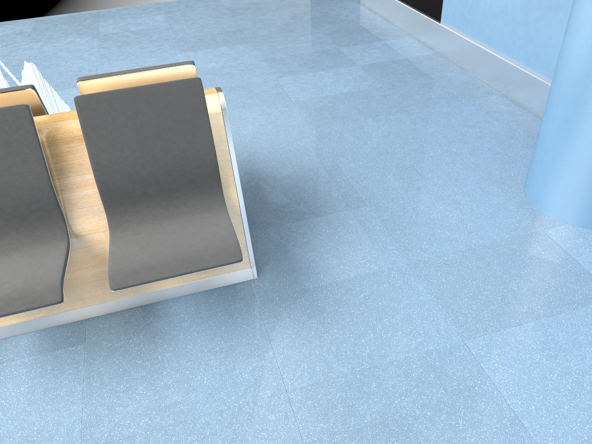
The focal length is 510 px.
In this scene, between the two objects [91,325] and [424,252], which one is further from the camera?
[424,252]

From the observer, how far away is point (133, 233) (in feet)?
6.86

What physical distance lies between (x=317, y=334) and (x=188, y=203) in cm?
77

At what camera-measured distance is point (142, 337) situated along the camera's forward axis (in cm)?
215

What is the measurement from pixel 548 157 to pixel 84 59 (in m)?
4.27

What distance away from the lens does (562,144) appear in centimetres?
245

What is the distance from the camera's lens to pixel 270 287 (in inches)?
92.6

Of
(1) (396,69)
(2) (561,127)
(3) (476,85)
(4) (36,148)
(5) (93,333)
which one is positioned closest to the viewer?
(4) (36,148)

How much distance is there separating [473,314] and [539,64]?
2.15 meters

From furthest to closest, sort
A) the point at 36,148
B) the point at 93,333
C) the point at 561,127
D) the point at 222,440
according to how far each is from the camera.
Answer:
the point at 561,127 > the point at 93,333 > the point at 36,148 > the point at 222,440

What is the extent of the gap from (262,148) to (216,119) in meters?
1.23

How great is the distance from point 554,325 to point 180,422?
4.98 ft

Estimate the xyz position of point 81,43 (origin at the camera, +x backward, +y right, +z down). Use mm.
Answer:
(-5341, -2238, -1858)

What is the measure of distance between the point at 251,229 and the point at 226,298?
1.65ft

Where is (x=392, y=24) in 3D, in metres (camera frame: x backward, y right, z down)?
(-5.33, 1.01, -2.05)

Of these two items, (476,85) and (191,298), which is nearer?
(191,298)

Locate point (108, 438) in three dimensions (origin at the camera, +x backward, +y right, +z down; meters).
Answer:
(-1.79, -0.65, 0.76)

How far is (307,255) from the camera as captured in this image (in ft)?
8.25

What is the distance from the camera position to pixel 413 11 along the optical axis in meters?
4.88

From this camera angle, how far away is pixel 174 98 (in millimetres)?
2039

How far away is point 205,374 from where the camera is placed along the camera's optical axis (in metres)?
1.99

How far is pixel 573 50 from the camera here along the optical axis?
7.41ft
